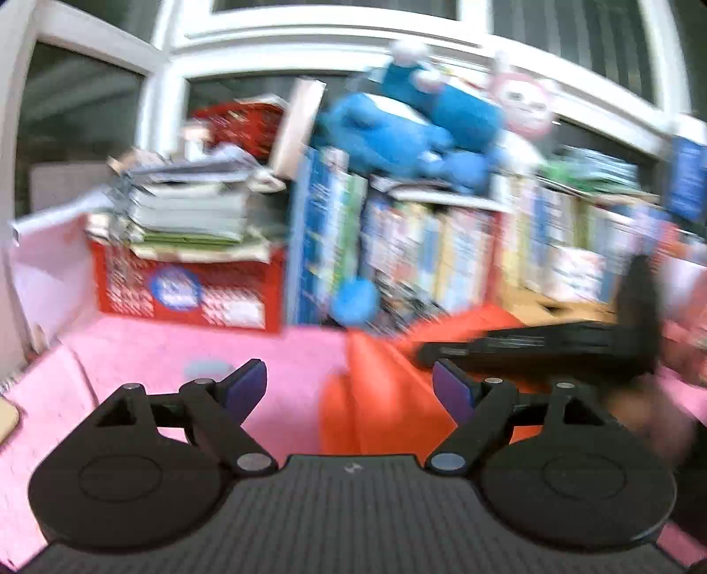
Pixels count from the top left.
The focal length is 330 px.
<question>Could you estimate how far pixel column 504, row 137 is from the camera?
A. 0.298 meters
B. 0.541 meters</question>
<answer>B</answer>
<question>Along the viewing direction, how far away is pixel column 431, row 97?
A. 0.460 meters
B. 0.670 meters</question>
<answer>A</answer>
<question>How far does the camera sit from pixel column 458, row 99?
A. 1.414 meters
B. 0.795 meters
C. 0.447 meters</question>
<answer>C</answer>
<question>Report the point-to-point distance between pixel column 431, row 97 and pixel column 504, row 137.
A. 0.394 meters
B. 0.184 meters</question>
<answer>B</answer>
